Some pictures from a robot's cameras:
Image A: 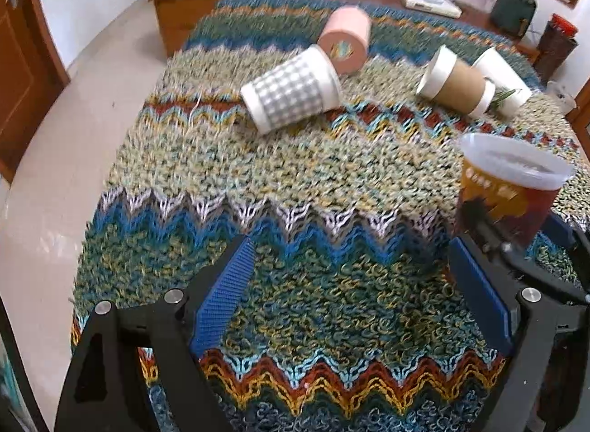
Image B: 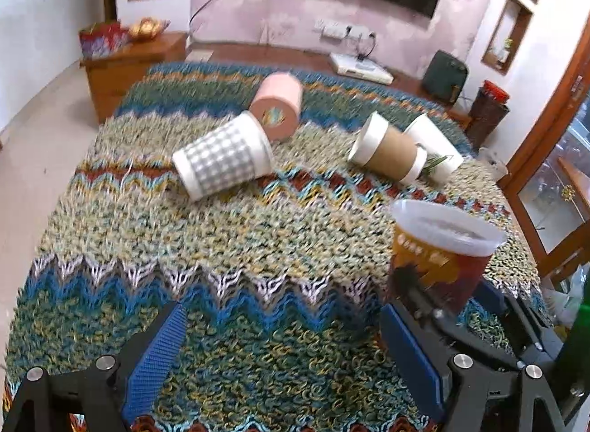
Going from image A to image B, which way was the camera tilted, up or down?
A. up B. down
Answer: A
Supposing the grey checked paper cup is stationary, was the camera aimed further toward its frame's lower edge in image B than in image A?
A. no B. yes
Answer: A
